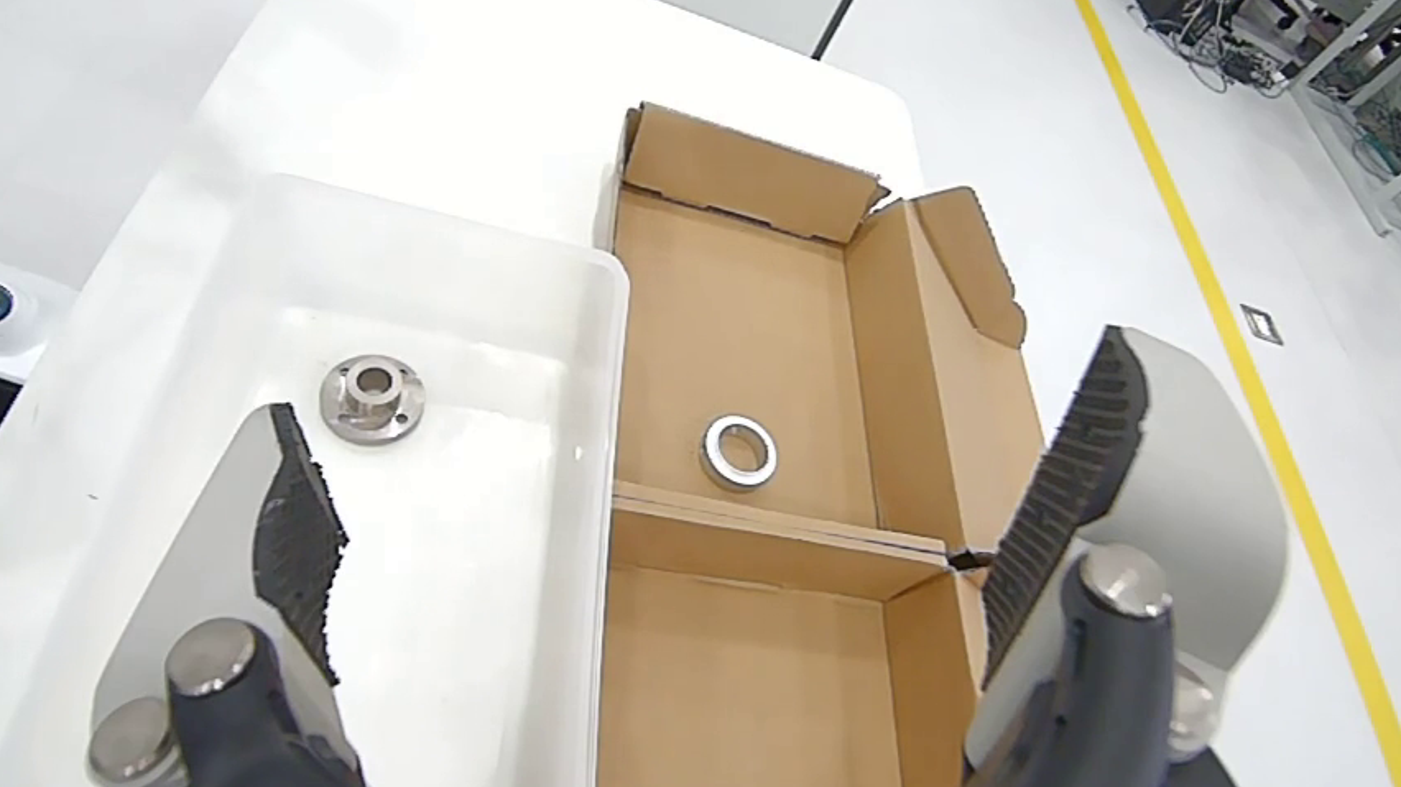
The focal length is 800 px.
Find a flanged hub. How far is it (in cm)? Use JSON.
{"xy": [369, 395], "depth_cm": 43.2}
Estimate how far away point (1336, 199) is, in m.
2.976
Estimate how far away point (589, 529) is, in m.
0.368
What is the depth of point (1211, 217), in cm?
250.5
